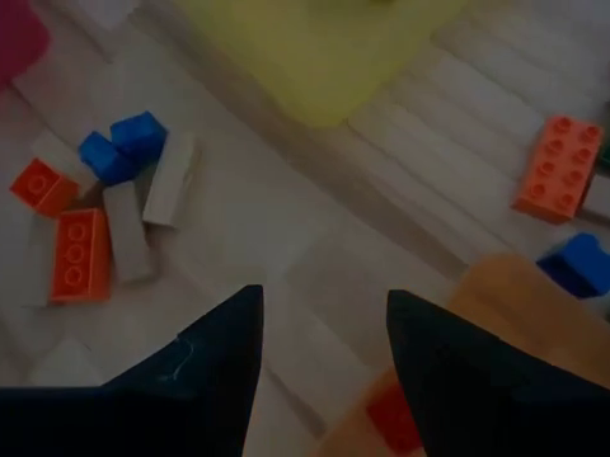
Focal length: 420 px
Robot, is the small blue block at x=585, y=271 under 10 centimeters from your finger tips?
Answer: No
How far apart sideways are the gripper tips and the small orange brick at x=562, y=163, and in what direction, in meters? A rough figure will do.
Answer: Right by 0.16 meters
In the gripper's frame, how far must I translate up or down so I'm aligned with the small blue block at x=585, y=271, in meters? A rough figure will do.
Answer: Down by 0.05 meters
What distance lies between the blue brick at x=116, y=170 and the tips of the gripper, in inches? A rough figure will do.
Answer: Around 10 inches
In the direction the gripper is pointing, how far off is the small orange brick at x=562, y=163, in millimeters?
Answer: Around 162 millimeters
